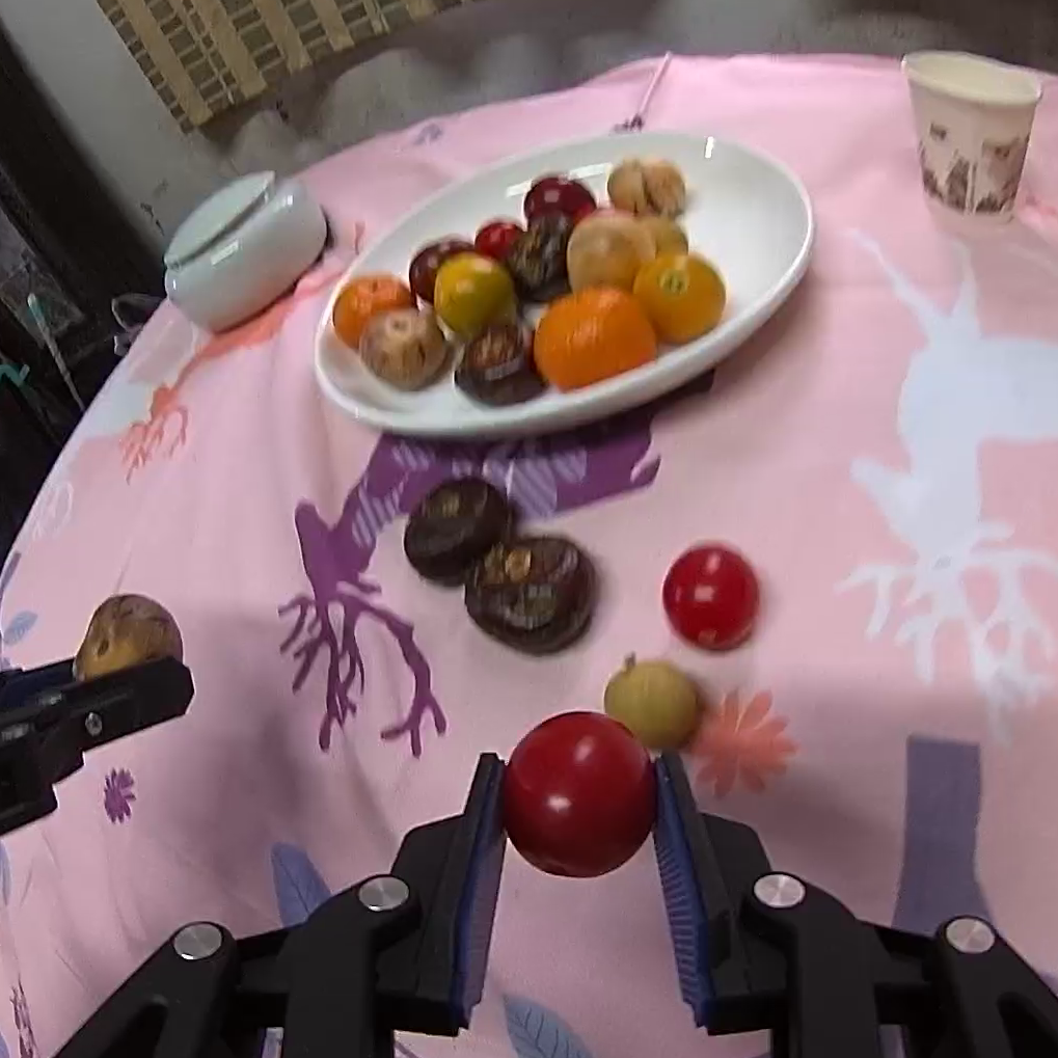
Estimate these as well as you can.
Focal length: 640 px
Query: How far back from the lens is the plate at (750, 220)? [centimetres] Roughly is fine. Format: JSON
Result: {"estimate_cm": 27}
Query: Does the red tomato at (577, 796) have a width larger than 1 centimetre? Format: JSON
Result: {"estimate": true}
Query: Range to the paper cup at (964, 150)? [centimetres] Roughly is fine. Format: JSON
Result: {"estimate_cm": 20}
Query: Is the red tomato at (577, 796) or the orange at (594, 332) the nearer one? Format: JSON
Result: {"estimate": "red tomato"}
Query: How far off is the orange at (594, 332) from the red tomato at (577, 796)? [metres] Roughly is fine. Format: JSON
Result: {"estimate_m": 0.17}
